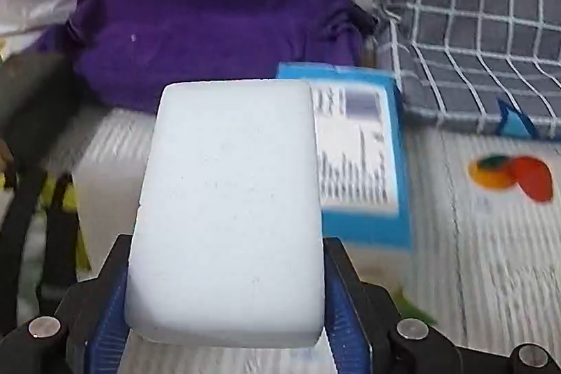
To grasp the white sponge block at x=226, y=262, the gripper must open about 4.8cm.
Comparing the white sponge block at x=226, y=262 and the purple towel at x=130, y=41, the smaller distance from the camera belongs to the white sponge block.
